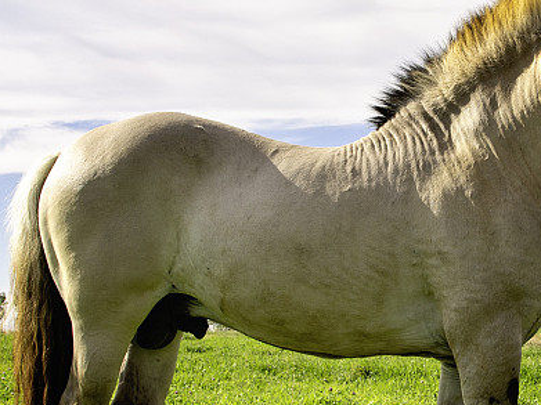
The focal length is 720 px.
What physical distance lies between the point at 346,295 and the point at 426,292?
0.39 metres

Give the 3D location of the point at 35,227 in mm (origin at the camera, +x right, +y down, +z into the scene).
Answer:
(-1349, 149, 4224)

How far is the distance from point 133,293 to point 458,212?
1726 millimetres

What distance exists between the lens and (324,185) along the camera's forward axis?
3659 mm

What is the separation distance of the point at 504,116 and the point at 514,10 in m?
0.62

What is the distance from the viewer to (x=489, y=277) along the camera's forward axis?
10.7 ft

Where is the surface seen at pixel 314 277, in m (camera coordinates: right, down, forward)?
(0.22, 0.37, 3.52)

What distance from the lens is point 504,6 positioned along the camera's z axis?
12.8ft

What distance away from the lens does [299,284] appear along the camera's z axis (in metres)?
3.54

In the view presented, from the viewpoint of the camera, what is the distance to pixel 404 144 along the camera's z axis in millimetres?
3789

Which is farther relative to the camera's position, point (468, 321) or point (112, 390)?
point (112, 390)

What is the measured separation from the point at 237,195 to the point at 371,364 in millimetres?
8422

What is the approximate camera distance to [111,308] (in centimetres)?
381

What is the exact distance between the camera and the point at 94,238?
3.83 m

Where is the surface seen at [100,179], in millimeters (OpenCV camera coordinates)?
(-894, -118, 3879)

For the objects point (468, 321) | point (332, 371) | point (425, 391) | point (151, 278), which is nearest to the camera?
point (468, 321)

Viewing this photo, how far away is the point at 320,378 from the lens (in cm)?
1088

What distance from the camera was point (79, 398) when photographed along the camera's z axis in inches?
152

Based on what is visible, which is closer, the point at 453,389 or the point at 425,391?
the point at 453,389

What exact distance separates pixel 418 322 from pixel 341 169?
0.88 metres

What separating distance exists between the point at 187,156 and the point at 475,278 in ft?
5.39

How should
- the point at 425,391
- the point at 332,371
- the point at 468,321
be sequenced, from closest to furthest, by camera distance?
the point at 468,321 → the point at 425,391 → the point at 332,371
